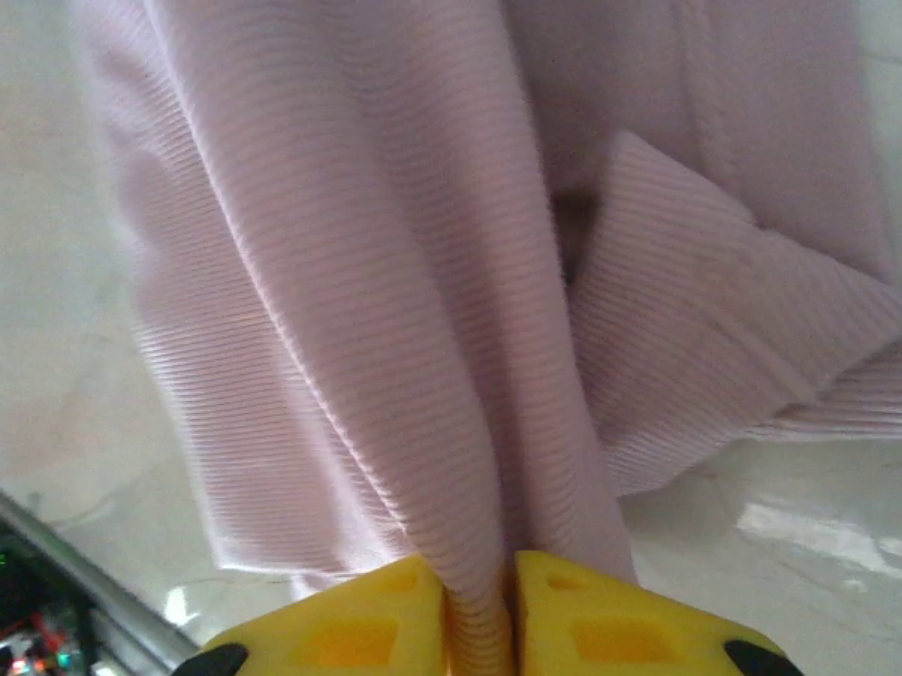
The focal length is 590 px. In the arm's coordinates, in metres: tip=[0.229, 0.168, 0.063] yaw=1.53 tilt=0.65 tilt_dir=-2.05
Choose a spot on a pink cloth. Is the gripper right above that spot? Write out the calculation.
Pink cloth: pixel (386, 373)
Going straight down, the gripper lands at: (596, 486)
Offset right in the image ≈ -0.006 m
Offset up in the image ≈ 0.036 m
Image right, in the arm's axes = (cos(yaw), sin(yaw)) = (cos(1.53), sin(1.53)) = (0.041, 0.999)
Image up, in the arm's axes = (-sin(yaw), cos(yaw)) = (-0.999, 0.041)
Move = offset right × image right + offset up × image up = -0.006 × (0.041, 0.999) + 0.036 × (-0.999, 0.041) = (-0.036, -0.005) m
Target = tip + move = (0.229, 0.168) + (-0.036, -0.005) = (0.193, 0.163) m
Length of the move = √((-0.036)² + (-0.005)²) = 0.036 m
Lined up (within 0.02 m)? 0.036 ≥ 0.02, so no
